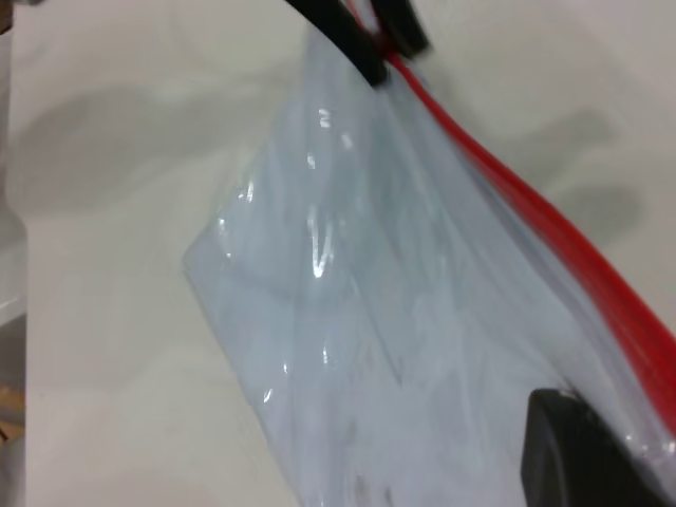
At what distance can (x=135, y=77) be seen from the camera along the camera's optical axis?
525 millimetres

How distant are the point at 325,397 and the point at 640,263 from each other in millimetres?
164

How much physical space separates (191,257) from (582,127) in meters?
0.241

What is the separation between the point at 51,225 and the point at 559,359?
14.98 inches

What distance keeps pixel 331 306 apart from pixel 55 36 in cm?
43.2

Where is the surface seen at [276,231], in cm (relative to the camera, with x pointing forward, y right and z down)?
(39.6, -3.5, -1.7)

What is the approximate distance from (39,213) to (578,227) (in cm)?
39.4

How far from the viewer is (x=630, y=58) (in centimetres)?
34.2

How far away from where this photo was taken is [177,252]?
41.8 cm

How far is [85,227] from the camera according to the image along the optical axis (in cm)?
47.2

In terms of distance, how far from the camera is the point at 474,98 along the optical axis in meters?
0.372

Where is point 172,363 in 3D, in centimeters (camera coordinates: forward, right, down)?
(38.2, -9.4, 6.2)

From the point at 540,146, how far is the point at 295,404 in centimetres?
18.8

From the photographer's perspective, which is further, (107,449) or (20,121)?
(20,121)

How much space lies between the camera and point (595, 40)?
35.6 centimetres

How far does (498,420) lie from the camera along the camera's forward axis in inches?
11.33

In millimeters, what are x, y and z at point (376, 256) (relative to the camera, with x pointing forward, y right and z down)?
(354, 24, -2)

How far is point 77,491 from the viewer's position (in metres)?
0.371

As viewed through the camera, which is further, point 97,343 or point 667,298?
point 97,343

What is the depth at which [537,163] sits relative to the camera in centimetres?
33.6

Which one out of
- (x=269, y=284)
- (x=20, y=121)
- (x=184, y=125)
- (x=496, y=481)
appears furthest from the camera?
(x=20, y=121)

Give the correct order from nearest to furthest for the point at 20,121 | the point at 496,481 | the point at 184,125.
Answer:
the point at 496,481, the point at 184,125, the point at 20,121

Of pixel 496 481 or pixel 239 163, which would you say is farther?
pixel 239 163
